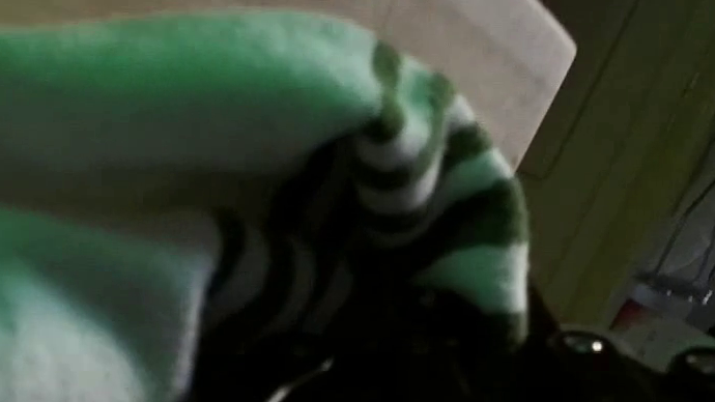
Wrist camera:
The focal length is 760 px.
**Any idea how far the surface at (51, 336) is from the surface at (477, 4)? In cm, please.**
19.1

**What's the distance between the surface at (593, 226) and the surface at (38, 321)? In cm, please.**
59.8

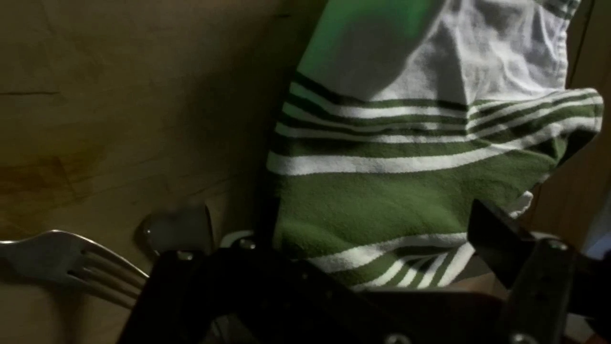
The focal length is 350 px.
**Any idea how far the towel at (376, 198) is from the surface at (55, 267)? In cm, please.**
19.2

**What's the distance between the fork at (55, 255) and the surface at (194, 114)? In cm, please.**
9.4

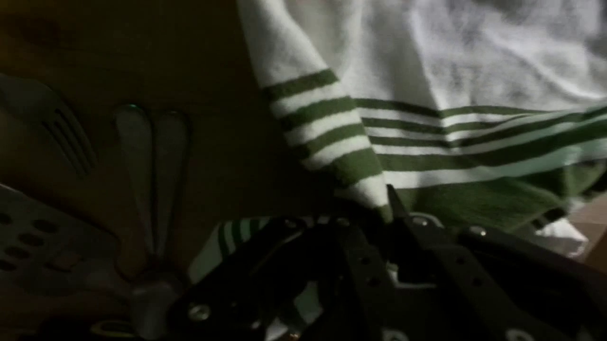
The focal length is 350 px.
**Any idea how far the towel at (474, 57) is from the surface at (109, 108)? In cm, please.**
22.1

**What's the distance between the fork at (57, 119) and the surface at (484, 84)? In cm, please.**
26.3

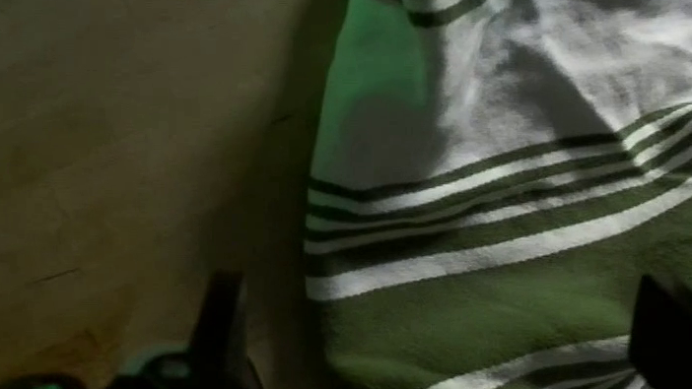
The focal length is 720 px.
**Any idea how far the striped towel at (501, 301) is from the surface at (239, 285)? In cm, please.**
23.8

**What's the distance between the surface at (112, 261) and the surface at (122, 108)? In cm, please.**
6.8

